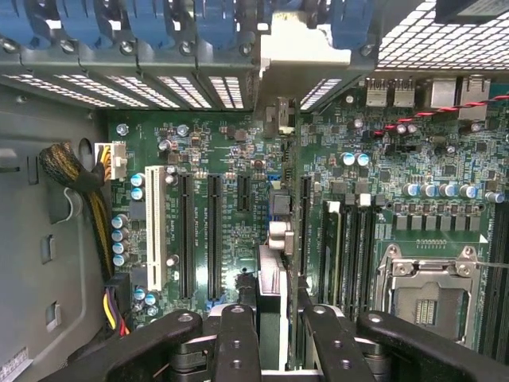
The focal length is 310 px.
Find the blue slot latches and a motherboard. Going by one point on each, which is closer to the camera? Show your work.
Blue slot latches: at (159, 24), depth ≈ 9.2 cm
Motherboard: at (381, 167), depth ≈ 21.7 cm
Depths: 9.2 < 21.7
Answer: blue slot latches
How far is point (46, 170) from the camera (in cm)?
14.8
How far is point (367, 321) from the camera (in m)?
0.101
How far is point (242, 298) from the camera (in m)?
0.125
